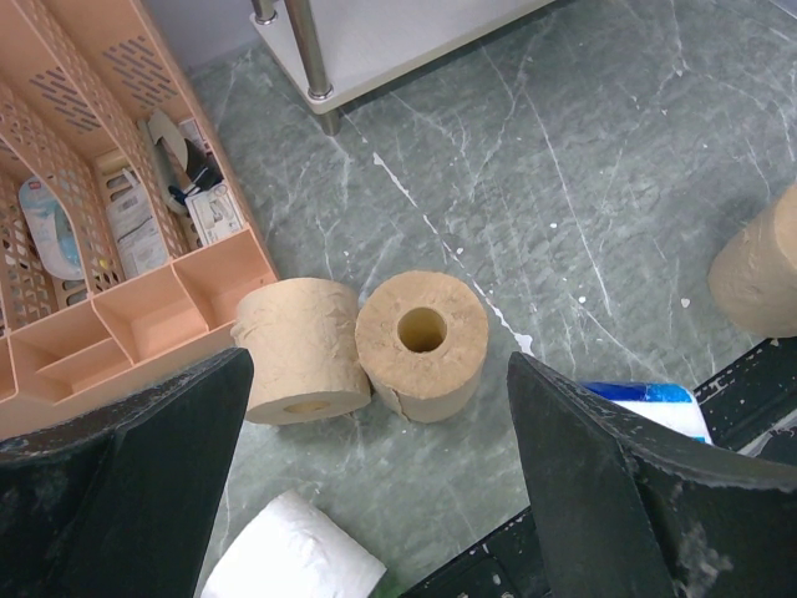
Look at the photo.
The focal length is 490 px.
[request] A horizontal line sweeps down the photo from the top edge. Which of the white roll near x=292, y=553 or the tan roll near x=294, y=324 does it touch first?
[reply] the tan roll
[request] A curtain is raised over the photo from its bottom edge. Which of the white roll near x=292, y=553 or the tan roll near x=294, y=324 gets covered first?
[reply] the white roll
